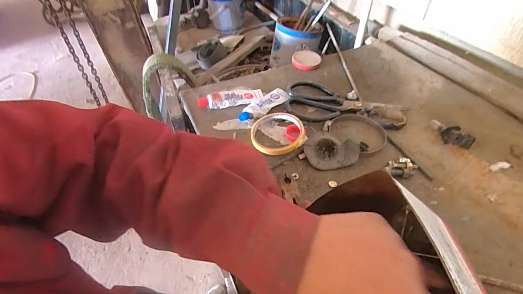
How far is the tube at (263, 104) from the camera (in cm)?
49.9
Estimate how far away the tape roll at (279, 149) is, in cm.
44.9
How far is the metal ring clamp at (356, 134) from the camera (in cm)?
45.4
